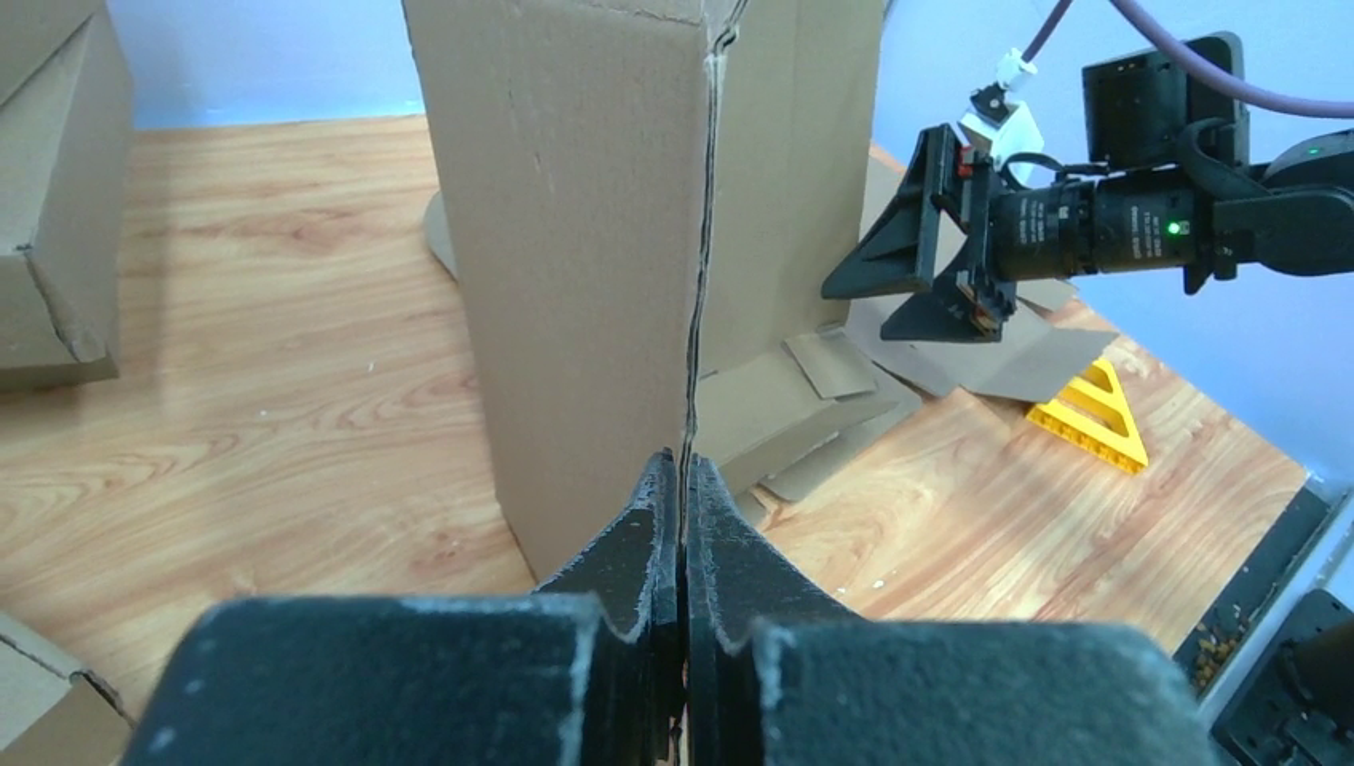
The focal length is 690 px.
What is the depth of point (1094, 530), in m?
0.493
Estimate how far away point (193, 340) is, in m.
0.402
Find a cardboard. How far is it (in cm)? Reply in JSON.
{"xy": [67, 112], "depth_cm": 32.3}
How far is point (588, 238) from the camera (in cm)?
16.9
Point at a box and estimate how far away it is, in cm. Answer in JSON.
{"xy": [63, 718], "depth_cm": 22.7}
